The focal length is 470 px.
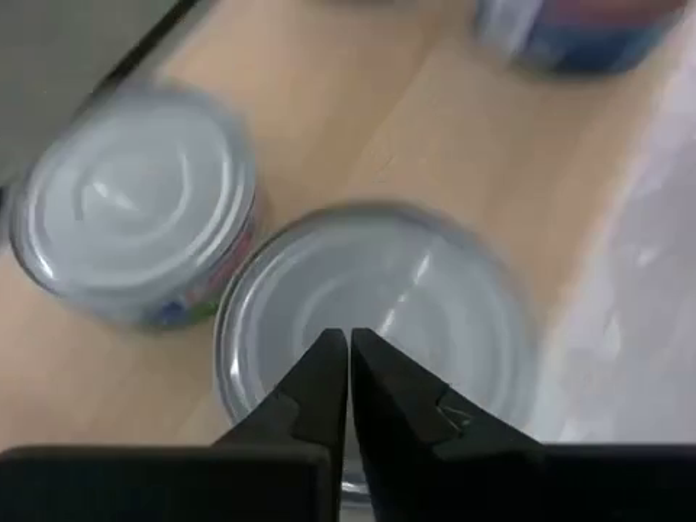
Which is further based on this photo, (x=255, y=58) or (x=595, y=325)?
(x=255, y=58)

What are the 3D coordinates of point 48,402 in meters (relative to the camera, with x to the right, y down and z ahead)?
(-0.103, 0.049, 0.151)

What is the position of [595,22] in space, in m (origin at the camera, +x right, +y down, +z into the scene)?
(0.086, -0.084, 0.173)

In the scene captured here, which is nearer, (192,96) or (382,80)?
(192,96)

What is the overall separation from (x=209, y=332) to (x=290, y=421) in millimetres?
104

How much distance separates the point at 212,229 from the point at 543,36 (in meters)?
0.14

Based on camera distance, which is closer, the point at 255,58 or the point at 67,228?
the point at 67,228

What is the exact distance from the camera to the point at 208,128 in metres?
0.14

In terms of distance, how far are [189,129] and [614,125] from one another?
0.16 meters

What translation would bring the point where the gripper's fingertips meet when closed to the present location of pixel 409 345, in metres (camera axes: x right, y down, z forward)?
(0.016, 0.003, 0.020)

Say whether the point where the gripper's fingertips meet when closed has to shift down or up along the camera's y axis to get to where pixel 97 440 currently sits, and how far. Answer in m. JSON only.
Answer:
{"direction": "down", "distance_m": 0.039}

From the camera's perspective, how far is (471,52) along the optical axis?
0.677 ft

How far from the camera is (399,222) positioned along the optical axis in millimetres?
134

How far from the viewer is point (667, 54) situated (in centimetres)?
20.3

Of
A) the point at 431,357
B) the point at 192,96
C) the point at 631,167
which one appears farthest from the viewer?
the point at 631,167

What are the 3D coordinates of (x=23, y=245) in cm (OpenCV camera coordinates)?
(-9.5, -0.5, 12.9)

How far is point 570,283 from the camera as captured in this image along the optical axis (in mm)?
166

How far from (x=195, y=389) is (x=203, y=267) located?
4.7 centimetres

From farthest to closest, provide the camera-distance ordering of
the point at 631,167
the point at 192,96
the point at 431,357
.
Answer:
1. the point at 631,167
2. the point at 192,96
3. the point at 431,357

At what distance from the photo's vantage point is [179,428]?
147mm

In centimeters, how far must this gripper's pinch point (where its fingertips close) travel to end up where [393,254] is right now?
3.5

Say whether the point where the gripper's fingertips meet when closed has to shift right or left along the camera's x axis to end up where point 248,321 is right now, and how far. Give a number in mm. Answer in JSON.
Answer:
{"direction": "left", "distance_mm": 27}

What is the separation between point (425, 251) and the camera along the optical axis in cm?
13.4

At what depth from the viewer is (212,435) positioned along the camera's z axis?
14.6 centimetres

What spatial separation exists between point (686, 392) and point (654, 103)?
111 mm

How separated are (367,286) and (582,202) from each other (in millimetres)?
95

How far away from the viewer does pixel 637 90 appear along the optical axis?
0.20 m
